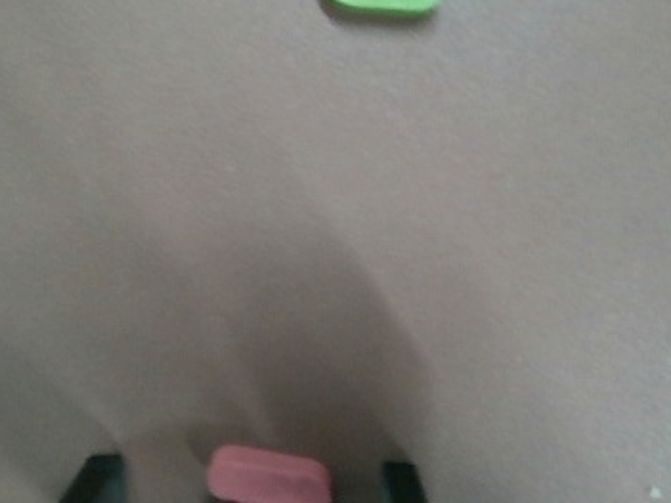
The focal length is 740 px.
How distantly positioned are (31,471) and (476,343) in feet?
0.322

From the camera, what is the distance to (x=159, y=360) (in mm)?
153

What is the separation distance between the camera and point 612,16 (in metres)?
0.144

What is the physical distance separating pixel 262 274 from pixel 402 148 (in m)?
0.038

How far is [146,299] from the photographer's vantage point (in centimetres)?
15.1

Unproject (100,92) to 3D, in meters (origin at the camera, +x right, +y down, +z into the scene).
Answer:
(-0.047, -0.032, 0.146)

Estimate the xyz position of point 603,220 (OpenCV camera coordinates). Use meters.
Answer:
(0.053, -0.006, 0.149)

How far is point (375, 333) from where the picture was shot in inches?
6.00

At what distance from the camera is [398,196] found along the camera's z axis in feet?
0.487

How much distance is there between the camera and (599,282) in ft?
0.495

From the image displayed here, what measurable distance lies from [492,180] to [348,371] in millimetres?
48

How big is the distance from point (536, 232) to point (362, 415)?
0.052 meters

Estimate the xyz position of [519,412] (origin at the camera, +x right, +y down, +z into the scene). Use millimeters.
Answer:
(38, 33, 154)

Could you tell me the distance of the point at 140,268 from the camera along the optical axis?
0.151m

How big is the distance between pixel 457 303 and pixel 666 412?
4.8 cm

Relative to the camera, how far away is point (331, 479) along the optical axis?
0.157 m

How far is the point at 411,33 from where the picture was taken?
14.4cm

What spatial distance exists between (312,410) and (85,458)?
50 millimetres
